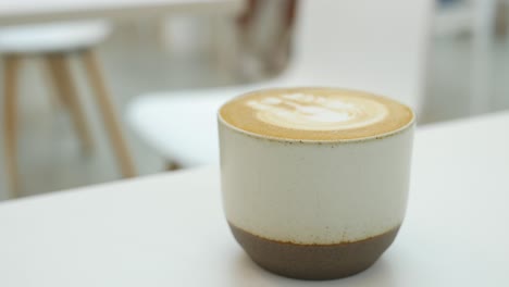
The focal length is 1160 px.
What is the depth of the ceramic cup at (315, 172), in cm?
50.6
